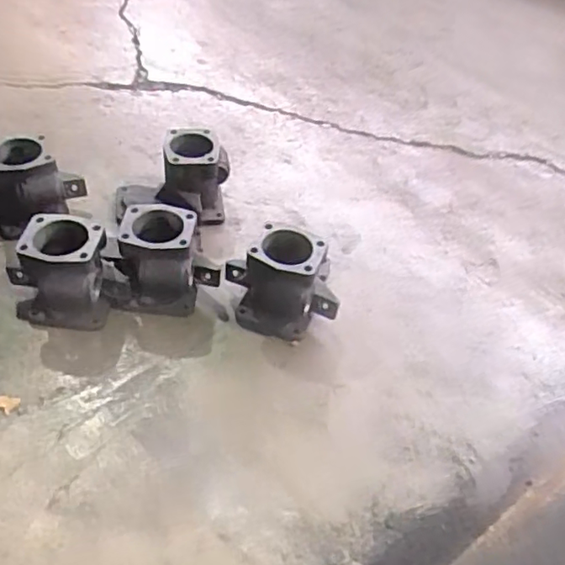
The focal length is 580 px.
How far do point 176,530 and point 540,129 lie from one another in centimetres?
112.3

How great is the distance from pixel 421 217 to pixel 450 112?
0.378m

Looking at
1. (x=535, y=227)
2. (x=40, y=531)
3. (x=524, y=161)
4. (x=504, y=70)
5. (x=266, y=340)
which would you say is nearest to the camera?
(x=40, y=531)

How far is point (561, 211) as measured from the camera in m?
1.117

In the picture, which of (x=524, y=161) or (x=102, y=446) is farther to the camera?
(x=524, y=161)

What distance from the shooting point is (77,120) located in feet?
4.051

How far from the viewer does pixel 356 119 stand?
50.12 inches

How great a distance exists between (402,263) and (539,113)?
622 millimetres

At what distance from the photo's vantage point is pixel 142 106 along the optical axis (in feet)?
4.097

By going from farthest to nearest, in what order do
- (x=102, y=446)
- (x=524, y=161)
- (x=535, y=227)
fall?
(x=524, y=161) → (x=535, y=227) → (x=102, y=446)

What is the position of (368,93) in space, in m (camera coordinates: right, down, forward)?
(0.200, -0.438, 1.341)

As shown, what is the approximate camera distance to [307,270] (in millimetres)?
788

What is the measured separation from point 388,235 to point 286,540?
56.4 centimetres

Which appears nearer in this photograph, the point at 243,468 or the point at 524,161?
the point at 243,468

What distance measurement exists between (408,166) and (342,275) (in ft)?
1.120

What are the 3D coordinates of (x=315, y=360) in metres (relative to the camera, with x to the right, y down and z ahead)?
(0.048, 0.113, 0.836)

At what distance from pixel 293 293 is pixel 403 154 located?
1.795 ft

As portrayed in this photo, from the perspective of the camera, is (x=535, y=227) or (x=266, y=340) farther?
(x=535, y=227)

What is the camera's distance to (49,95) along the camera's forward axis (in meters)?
1.278

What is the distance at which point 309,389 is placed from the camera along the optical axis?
805 millimetres

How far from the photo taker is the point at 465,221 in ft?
3.552

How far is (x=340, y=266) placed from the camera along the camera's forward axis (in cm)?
97.4

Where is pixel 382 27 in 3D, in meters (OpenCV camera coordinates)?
(0.275, -0.698, 1.580)
